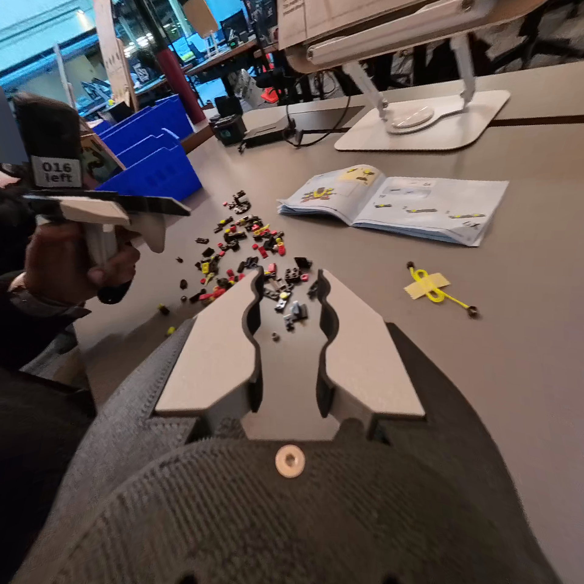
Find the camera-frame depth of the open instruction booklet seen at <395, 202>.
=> 30 centimeters
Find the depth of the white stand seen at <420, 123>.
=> 38 centimeters
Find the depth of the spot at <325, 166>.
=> 43 centimeters
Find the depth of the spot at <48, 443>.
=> 21 centimeters
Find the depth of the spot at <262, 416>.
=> 20 centimeters
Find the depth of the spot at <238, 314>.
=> 10 centimeters
